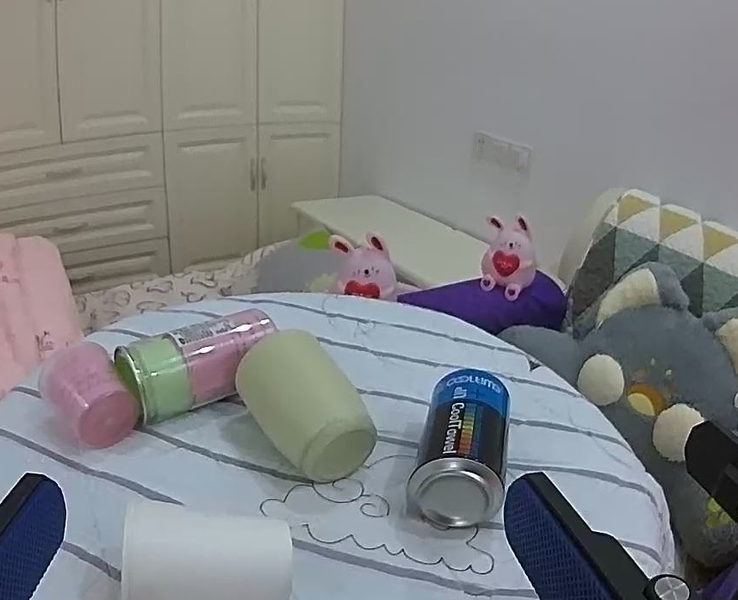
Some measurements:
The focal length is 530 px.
The spot at pixel 680,443 vs the spot at pixel 446,170: is the first one farther from the camera?
Answer:
no
How far back from the lens is the spot at pixel 467,185? In m, please. Answer in a sentence.
Answer:
The distance between the lens and the spot at pixel 467,185 is 1.708 meters.
does the spot at pixel 34,504 sit closer to the lens than the spot at pixel 722,414 does
Answer:
yes
I'd like the distance from the camera to the spot at pixel 95,83. In m, please. Answer in a sentence.
Answer:
The z-distance from the camera to the spot at pixel 95,83 is 1.648 meters.
What's the camera depth reading for the spot at pixel 538,532? In m, please. Answer in a sentence.
Answer:
The picture puts the spot at pixel 538,532 at a depth of 0.097 meters.
